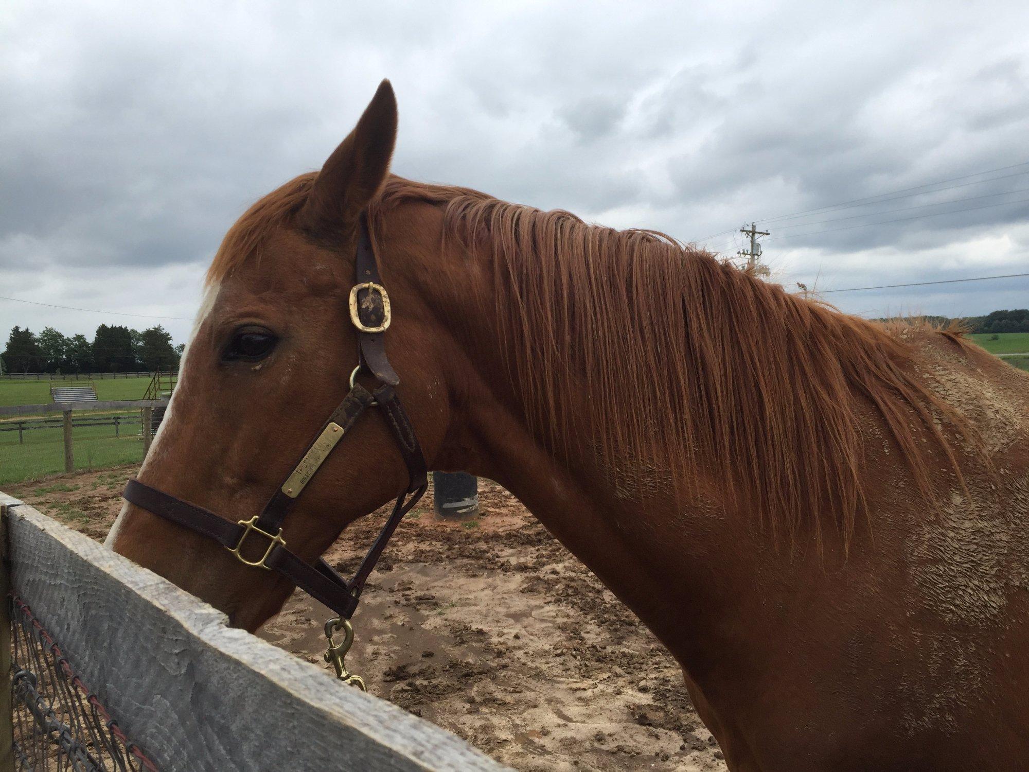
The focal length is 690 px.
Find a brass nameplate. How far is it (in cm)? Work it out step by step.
Location: (312, 460)
Edges: (286, 494), (338, 424)
Size in pixels = sqrt((338 - 286)**2 + (494 - 424)**2) = 87 px
Real size ~ 11.0 cm
Distance = focal length * real size / size in pixels = 690 * 11.0 / 87 = 87.2 cm
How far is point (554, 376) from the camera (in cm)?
90.1
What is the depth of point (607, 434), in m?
0.885
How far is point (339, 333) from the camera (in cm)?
88.4
